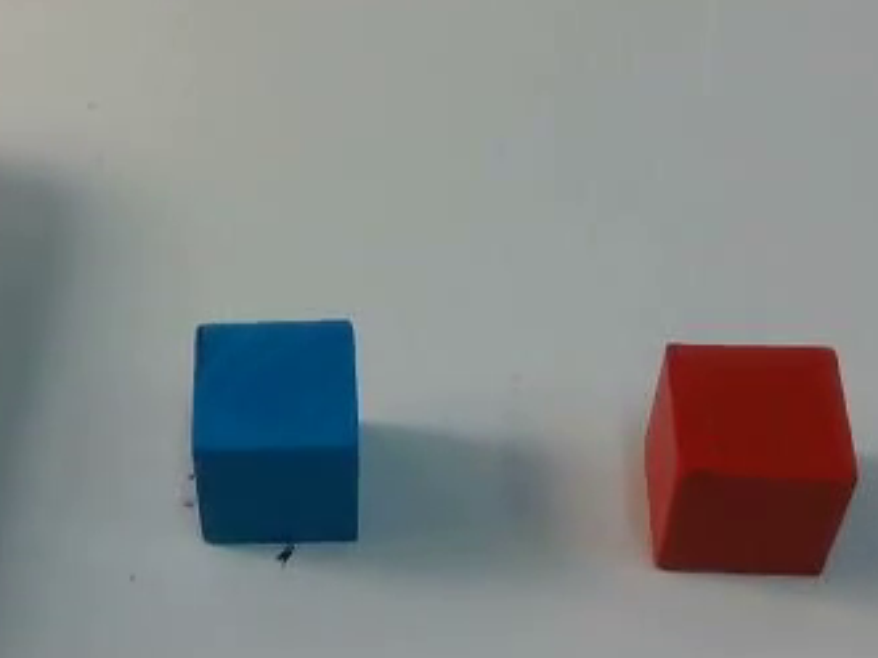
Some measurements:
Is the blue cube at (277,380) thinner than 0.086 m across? Yes
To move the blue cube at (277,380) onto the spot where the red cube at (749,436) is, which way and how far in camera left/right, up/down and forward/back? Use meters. Right by 0.133 m / down by 0.017 m / back by 0.018 m
